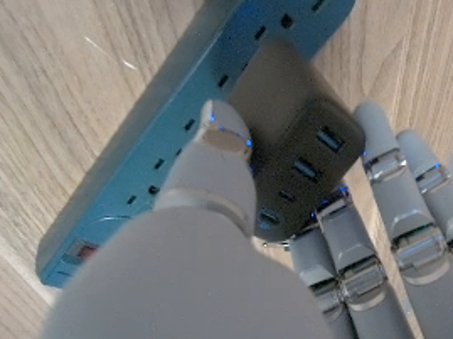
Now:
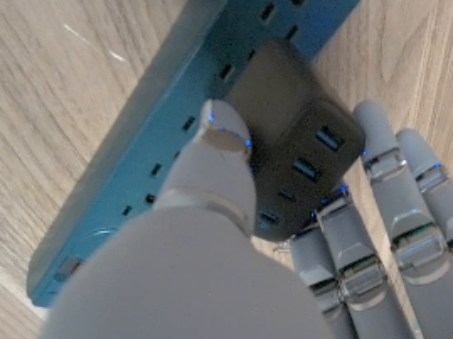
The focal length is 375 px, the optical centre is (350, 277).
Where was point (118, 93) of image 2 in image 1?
[128, 97]
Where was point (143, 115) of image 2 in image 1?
[151, 116]
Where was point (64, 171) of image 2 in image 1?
[75, 163]
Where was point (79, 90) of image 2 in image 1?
[94, 92]
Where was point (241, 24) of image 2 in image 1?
[237, 43]
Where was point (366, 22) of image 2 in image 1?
[347, 43]
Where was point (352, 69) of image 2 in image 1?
[336, 82]
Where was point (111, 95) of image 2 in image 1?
[122, 98]
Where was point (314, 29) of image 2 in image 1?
[299, 48]
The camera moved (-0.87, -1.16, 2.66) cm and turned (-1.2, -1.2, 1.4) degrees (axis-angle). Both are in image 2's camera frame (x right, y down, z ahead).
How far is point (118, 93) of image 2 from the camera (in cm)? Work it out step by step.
In image 1: (128, 97)
Lens distortion: small, but non-square pixels can throw off triangulation
Depth by eye ≈ 18.0 cm
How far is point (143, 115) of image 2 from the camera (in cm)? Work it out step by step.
In image 1: (151, 116)
Lens distortion: small, but non-square pixels can throw off triangulation
Depth by eye ≈ 16.1 cm
